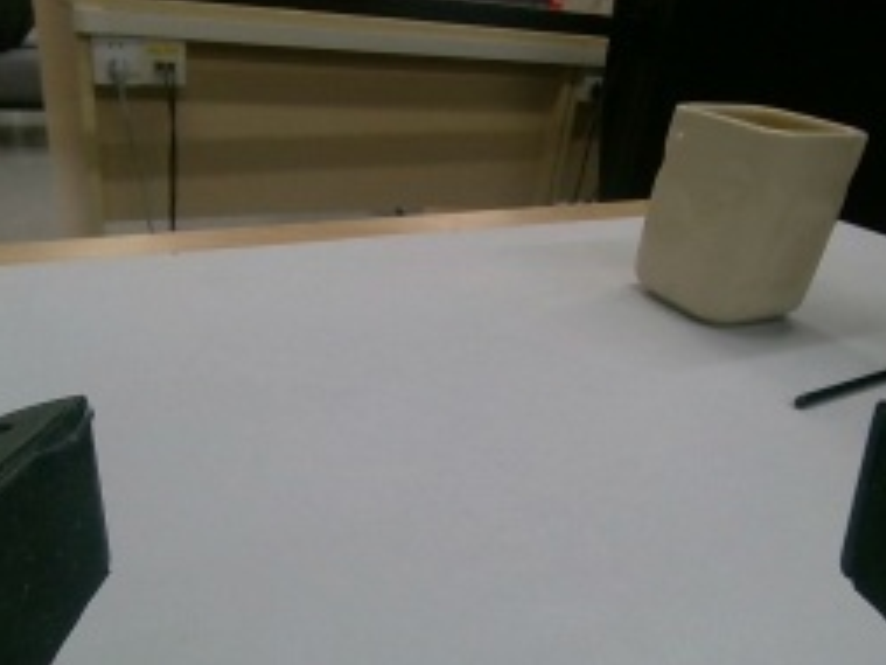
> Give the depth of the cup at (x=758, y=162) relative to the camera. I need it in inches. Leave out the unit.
15.2
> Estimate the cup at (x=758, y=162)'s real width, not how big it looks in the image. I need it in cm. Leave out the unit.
9.7
